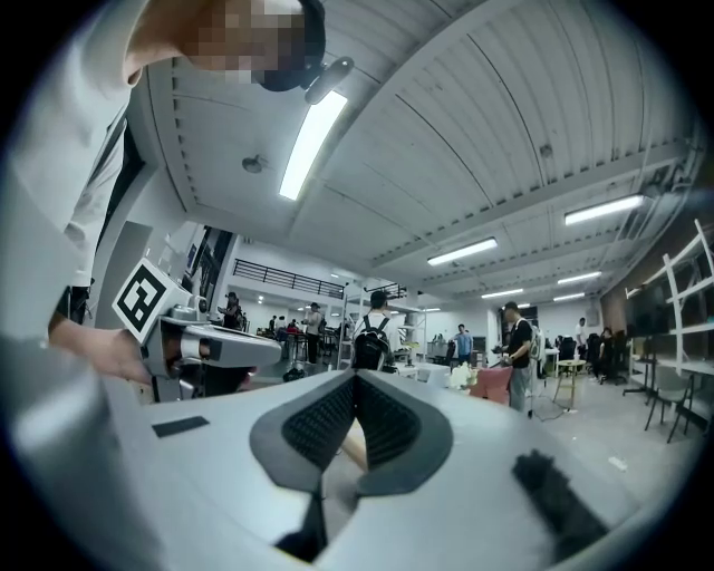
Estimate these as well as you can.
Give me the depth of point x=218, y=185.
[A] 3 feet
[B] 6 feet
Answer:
B
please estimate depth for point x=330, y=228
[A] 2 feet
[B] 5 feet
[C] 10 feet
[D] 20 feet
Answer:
C
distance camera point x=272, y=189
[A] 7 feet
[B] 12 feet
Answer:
A
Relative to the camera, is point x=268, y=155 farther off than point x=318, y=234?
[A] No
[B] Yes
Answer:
A
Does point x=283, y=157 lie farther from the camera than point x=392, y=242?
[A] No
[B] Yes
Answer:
A
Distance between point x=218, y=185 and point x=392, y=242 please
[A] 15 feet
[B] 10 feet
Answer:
B
